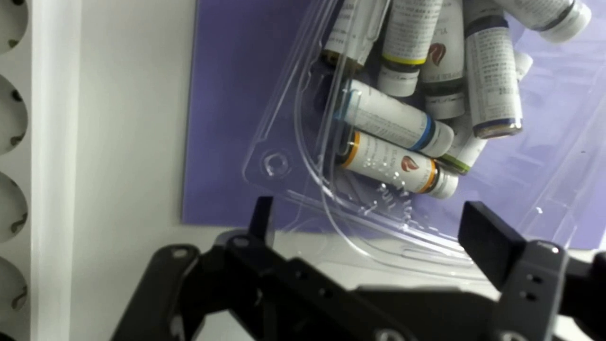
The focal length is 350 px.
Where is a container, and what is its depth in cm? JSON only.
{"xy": [535, 173], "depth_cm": 25.2}
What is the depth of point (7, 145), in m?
0.161
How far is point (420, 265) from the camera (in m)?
0.254
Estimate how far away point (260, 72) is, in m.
0.197
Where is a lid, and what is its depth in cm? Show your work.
Position in the image: (396, 83)
Endpoints: (378, 79), (416, 84)
Size in the image = √((416 - 378)² + (84 - 79)²) = 38 px
True size ≈ 2.1 cm
Distance = focal length · true size / size in the image = 350 · 2.1 / 38 = 19.3 cm
